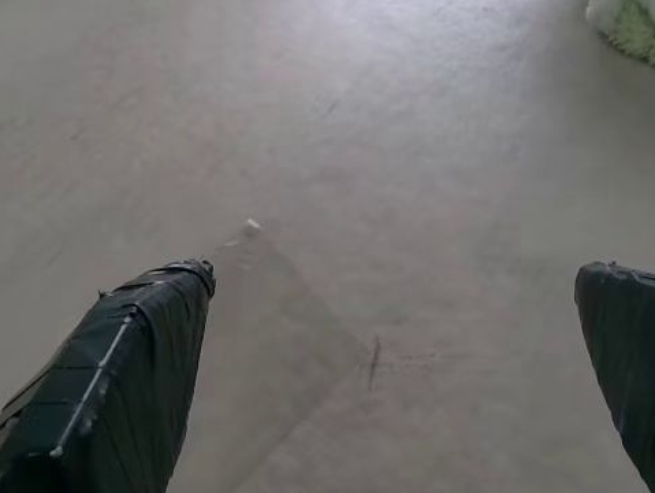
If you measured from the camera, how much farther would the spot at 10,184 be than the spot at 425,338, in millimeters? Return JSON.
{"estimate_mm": 31}
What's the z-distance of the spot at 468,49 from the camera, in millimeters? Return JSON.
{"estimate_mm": 181}
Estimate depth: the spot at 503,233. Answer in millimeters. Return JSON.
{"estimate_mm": 137}
